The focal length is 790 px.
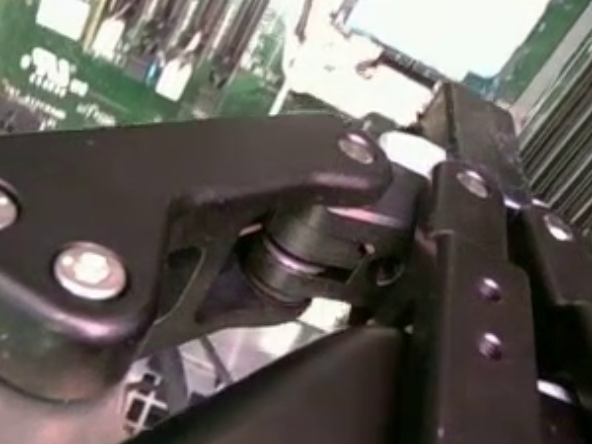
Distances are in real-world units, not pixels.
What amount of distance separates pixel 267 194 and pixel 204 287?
0.60 inches

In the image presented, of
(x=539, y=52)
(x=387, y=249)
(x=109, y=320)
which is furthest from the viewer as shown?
(x=539, y=52)

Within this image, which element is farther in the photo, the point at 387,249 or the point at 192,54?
the point at 192,54

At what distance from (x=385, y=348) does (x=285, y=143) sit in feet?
0.115

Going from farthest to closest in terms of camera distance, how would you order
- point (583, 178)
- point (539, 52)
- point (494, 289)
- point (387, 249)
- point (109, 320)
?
point (583, 178), point (539, 52), point (387, 249), point (494, 289), point (109, 320)

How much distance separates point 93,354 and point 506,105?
0.591 feet

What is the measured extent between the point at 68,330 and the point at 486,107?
10.8cm

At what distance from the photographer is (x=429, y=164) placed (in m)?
0.131

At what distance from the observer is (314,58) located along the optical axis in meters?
0.224

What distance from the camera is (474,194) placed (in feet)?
0.380

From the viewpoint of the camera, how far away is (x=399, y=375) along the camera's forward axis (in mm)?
82

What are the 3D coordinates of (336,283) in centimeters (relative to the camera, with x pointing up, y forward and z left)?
(-0.9, 11.3, -0.6)

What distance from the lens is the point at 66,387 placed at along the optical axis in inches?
2.87

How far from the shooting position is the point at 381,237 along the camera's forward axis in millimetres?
111

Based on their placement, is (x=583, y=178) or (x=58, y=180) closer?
(x=58, y=180)

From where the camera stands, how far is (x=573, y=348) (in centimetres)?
9.5

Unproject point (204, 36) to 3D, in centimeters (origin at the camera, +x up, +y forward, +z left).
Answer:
(5.3, 22.6, 2.6)

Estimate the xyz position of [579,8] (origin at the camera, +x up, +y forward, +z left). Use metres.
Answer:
(0.059, 0.205, -0.078)

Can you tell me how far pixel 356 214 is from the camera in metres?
0.109

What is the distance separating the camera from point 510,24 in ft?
0.670

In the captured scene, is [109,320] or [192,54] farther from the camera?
[192,54]

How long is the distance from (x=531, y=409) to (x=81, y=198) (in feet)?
0.161

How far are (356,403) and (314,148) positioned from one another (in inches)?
1.68
